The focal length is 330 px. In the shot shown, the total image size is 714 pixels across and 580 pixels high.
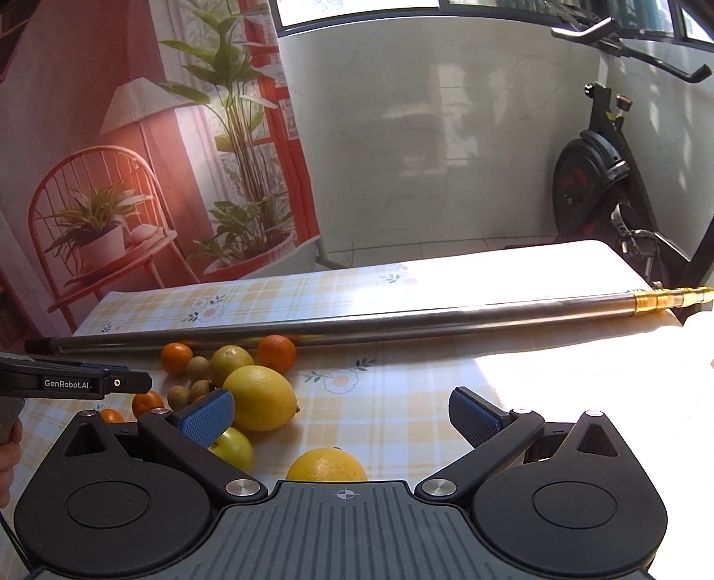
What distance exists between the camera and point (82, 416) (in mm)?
72

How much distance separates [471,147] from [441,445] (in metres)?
1.267

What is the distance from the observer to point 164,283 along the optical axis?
2.994 feet

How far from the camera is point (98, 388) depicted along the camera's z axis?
0.179 metres

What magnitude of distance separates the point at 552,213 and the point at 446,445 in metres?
1.426

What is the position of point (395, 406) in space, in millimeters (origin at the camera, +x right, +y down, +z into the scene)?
(44, 79, 268)

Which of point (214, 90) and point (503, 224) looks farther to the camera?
point (503, 224)

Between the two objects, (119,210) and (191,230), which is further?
(191,230)

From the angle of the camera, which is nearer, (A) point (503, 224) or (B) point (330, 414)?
(B) point (330, 414)

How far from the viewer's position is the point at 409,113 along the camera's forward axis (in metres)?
1.089

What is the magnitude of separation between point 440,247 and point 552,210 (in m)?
0.562

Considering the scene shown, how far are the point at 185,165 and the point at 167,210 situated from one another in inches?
5.57

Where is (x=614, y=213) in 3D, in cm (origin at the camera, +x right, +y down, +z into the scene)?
(60.6, -22.0, 53.0)

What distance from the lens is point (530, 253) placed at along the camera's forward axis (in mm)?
416

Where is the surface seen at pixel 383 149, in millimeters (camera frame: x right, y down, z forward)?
(162, -635, 1188)

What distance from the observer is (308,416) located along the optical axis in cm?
27.5

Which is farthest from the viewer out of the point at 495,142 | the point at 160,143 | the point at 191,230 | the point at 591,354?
the point at 495,142

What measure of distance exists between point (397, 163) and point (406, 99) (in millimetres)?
270

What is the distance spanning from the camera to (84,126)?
56.4cm

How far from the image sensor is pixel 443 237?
140.6cm

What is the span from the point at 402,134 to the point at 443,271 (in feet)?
3.193

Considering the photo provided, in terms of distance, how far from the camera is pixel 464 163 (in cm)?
119.1

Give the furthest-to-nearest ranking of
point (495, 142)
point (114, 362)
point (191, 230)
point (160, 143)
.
point (495, 142), point (191, 230), point (160, 143), point (114, 362)
